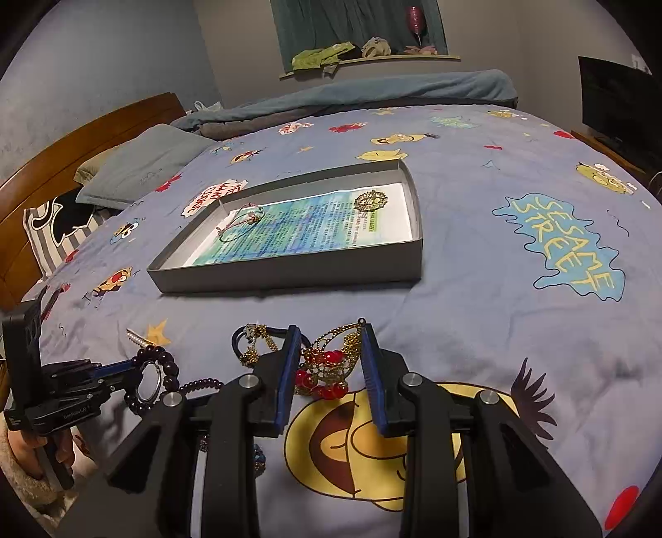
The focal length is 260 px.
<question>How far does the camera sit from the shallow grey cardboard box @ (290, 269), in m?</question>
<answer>0.195</answer>
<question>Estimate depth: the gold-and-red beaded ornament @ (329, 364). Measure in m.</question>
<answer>0.126</answer>
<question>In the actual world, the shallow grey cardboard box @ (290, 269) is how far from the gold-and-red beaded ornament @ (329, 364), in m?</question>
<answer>0.090</answer>
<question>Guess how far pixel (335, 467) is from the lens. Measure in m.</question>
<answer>0.107</answer>
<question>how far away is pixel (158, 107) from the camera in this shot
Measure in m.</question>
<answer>1.199</answer>
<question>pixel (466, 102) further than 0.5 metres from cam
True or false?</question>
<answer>True.</answer>
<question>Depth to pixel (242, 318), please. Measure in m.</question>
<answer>0.202</answer>
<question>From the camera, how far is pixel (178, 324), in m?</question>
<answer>0.219</answer>
